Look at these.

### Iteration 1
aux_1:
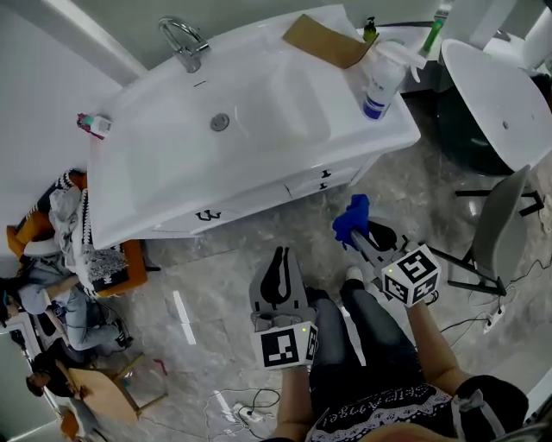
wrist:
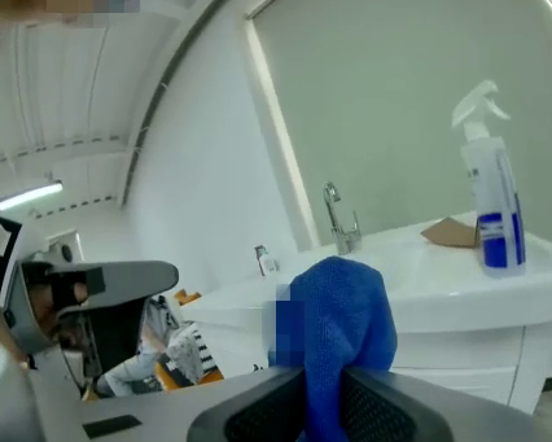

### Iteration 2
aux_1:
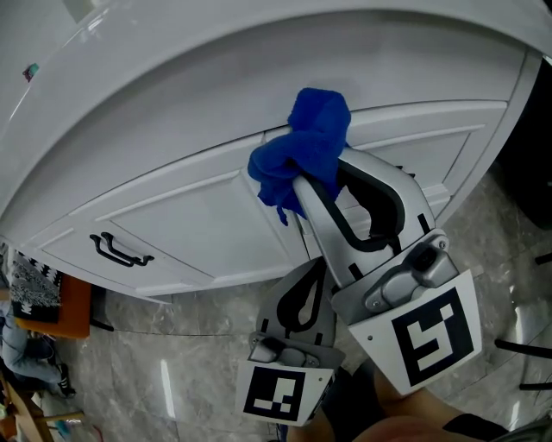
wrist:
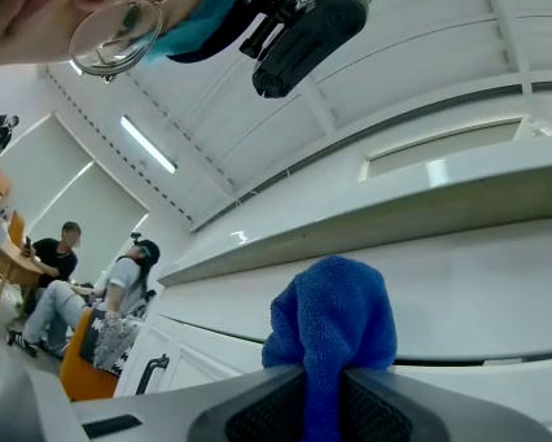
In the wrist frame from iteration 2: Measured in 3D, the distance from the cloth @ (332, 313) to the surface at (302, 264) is 4.8in.

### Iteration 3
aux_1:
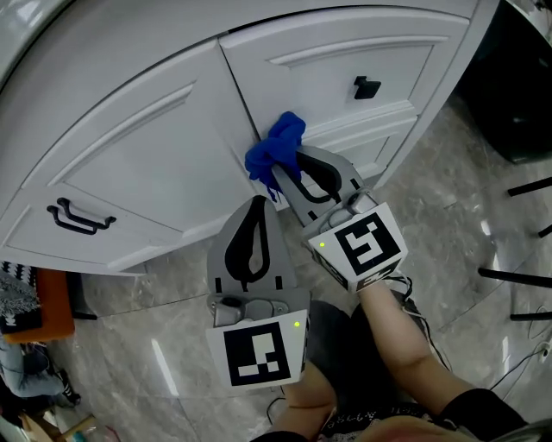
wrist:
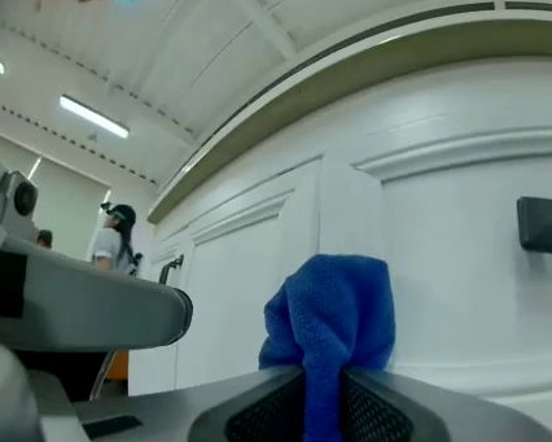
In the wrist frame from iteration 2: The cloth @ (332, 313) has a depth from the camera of 3.6in.
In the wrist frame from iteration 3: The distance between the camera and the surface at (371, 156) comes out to 5.7in.
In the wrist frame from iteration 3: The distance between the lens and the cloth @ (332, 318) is 3.5in.
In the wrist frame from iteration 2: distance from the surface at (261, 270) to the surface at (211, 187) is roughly 136.9in
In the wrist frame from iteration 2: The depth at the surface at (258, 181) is 115.6in.
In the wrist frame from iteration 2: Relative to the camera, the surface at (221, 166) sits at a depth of 123.4in.
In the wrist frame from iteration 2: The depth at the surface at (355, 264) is 4.1in.
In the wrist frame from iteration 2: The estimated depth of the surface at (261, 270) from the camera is 10.4in.
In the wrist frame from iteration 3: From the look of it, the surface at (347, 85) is 8.1in from the camera.
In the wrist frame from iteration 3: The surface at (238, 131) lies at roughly 11.9in from the camera.
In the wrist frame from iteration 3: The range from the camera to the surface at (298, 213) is 6.9in.
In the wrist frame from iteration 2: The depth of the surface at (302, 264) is 8.4in.
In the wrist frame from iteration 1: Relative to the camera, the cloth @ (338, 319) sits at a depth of 3.6in.
